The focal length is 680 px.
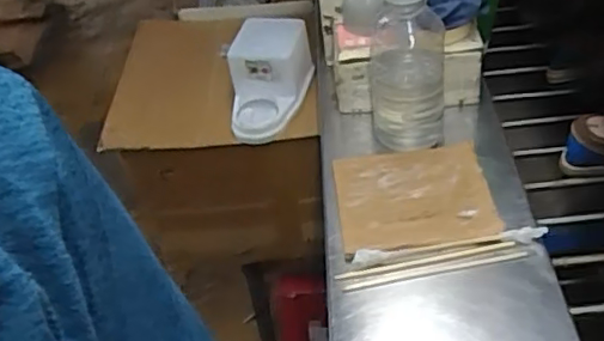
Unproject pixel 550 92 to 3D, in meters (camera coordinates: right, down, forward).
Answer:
(0.386, -0.121, 1.007)

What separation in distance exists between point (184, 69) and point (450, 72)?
55.8cm

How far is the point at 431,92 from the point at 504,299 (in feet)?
0.864

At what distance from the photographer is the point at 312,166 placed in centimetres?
107.9

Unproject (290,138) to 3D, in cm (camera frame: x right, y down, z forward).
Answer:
(-1.5, -5.0, 104.3)

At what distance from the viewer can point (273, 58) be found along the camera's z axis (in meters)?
1.040

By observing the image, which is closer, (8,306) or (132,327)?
(8,306)

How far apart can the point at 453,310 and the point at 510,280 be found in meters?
0.072

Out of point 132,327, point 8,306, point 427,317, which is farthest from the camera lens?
point 427,317

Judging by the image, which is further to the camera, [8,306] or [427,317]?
[427,317]

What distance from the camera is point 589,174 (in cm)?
83.9

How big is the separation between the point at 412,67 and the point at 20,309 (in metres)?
0.674

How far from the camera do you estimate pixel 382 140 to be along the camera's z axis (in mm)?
877

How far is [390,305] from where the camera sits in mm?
690

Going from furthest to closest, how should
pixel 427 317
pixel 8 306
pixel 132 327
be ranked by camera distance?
pixel 427 317 > pixel 132 327 > pixel 8 306

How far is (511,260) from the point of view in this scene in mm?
709

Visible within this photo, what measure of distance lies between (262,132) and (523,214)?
43.3cm

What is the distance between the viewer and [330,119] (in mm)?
1012

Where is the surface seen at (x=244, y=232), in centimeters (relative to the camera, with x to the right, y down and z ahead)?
(-9.3, 10.5, 119.1)

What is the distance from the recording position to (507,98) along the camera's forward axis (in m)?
1.013

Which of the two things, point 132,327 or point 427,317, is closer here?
point 132,327

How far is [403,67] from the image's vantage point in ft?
2.620

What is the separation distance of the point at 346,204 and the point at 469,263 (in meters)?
0.164
